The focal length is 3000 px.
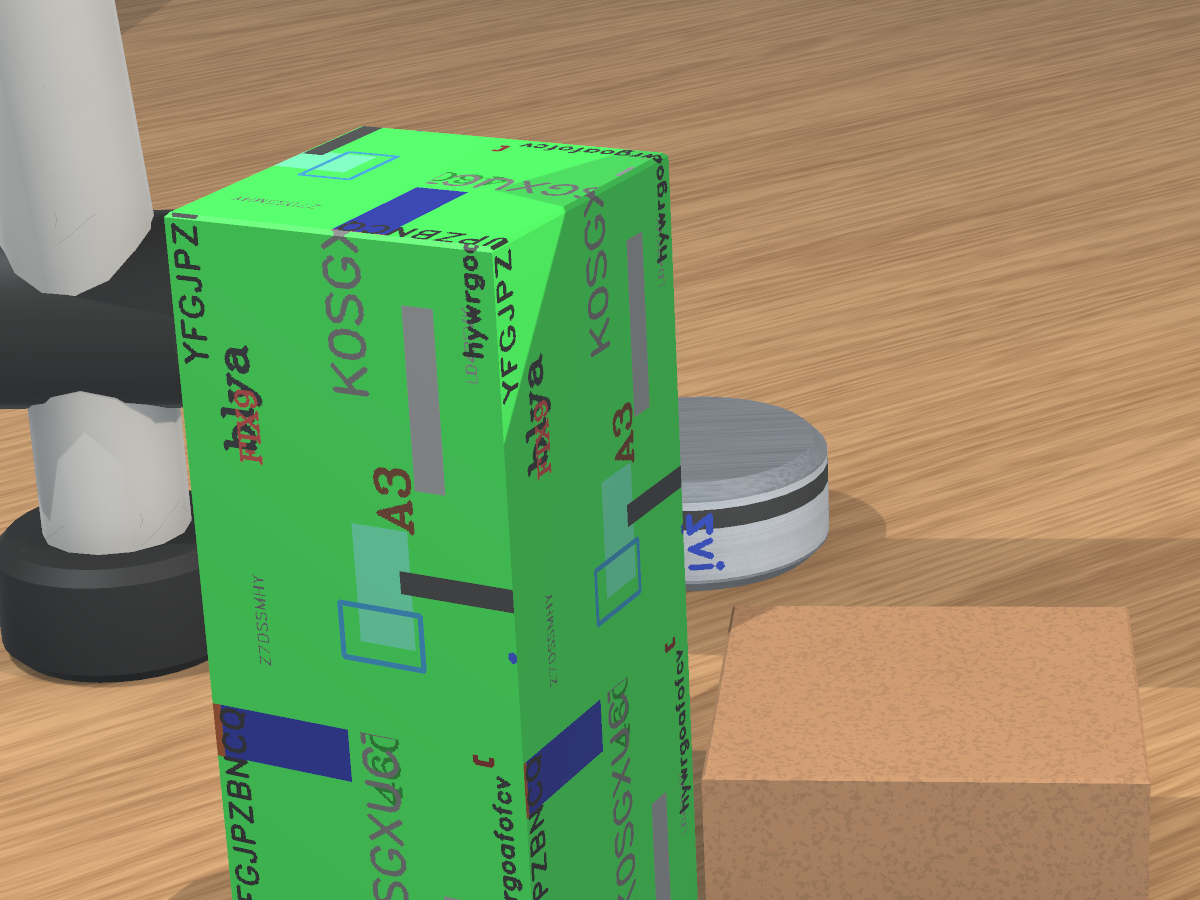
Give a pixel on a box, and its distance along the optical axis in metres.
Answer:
(927, 756), 0.668 metres

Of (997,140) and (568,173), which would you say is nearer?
(568,173)

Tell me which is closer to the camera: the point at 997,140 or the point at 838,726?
the point at 838,726

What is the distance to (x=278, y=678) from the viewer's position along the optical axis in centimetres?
56.2

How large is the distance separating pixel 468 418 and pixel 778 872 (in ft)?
0.62

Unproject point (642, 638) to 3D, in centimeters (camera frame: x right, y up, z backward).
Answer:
(0.8, -3.6, -57.9)

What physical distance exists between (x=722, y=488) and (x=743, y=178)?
0.47 meters

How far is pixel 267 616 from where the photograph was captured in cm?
55.8

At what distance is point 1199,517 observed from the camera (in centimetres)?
94.1

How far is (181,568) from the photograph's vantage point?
0.85 meters

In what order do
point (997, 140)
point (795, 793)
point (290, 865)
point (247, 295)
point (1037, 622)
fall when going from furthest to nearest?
point (997, 140) → point (1037, 622) → point (795, 793) → point (290, 865) → point (247, 295)

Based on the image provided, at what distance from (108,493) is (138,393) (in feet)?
0.11

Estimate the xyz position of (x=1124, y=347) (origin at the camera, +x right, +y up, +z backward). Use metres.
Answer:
(0.192, 0.037, -1.099)

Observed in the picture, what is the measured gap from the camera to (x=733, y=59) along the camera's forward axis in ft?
5.13

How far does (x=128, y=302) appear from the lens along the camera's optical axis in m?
0.83

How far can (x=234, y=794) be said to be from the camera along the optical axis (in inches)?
22.72

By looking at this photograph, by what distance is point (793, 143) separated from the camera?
1.40 meters
